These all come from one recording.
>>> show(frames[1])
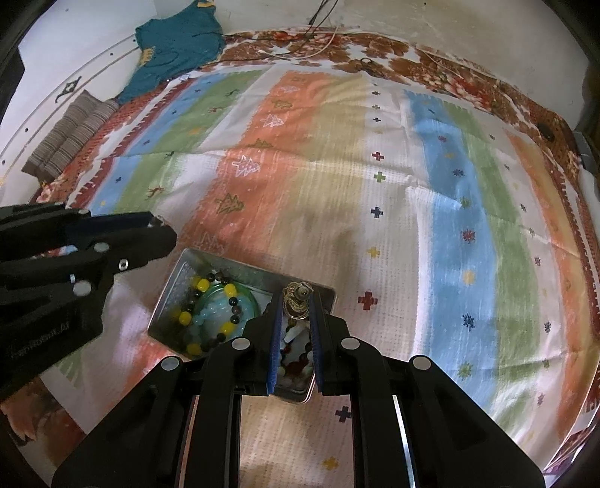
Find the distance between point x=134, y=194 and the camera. Point x=134, y=194 sits about 30.9 cm away.
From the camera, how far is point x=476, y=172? 31.6 cm or so.
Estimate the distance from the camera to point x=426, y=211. The camera is 27.5 cm from point x=426, y=211.
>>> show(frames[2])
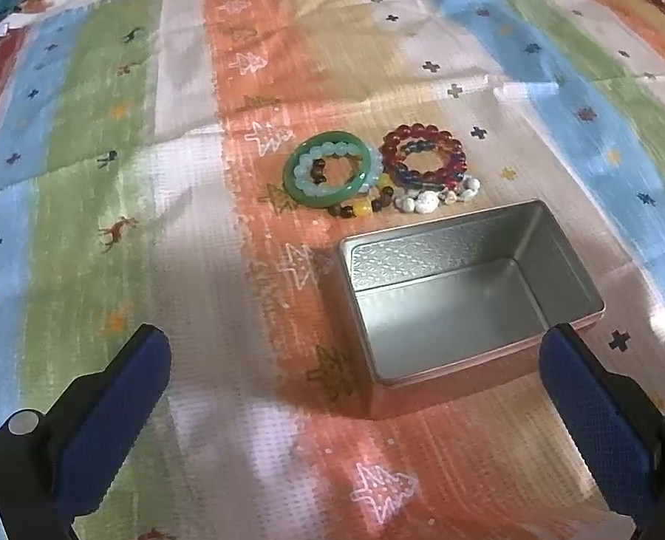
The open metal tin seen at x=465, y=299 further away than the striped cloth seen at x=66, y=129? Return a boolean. False
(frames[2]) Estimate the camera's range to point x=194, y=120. I'd say 40.4 cm.
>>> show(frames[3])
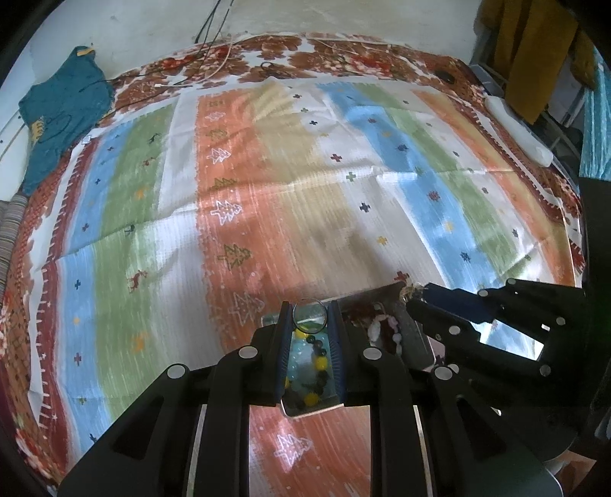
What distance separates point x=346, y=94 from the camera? Around 50.8 cm.
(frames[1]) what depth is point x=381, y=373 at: 6.1 cm.
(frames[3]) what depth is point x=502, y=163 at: Around 48.4 cm.
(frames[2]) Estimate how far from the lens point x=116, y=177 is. It's roughly 35.3 cm from the lens.
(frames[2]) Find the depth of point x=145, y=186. The camera is 35.4 cm from point x=145, y=186.
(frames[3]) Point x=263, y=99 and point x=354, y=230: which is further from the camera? My answer is point x=263, y=99.
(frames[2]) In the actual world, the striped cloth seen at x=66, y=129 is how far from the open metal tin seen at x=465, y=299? roughly 41.4 cm
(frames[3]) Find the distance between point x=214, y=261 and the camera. Around 27.2 cm.
